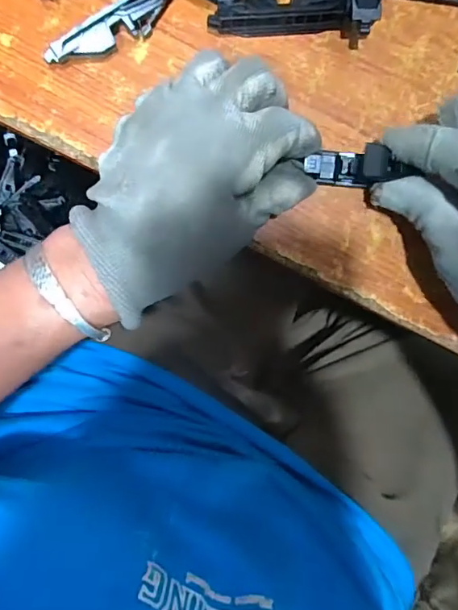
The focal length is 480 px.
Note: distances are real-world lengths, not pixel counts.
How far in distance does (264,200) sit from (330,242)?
5.7 centimetres

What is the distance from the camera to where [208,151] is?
206mm

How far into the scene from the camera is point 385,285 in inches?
11.36

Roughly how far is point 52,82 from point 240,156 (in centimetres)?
13.7

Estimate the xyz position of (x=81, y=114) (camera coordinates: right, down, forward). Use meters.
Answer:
(-0.086, -0.112, 0.267)

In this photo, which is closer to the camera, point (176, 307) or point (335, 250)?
point (335, 250)

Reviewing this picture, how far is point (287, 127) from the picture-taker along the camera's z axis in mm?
225

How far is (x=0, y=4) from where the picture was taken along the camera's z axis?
25.8cm

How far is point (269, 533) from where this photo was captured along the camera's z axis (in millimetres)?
311

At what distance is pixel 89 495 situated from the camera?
26.0 centimetres

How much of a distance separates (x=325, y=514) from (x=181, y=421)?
12.3 centimetres

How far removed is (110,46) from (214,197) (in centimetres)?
12.4

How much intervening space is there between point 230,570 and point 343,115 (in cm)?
26.1

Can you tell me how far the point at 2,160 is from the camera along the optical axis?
26.18 inches

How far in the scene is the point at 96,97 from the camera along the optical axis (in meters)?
0.267

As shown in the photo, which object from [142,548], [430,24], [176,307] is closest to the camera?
[142,548]

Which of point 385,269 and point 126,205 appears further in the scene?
point 385,269

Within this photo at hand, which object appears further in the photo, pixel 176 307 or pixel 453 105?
pixel 176 307

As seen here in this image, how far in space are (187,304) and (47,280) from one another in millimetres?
150

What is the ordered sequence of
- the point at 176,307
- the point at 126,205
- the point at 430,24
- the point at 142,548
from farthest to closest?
the point at 176,307
the point at 430,24
the point at 142,548
the point at 126,205

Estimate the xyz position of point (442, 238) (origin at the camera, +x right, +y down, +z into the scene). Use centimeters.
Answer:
(10.6, -3.4, 24.0)

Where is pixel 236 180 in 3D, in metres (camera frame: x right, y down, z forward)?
(0.003, -0.057, 0.215)

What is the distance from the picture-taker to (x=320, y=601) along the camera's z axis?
0.918 feet
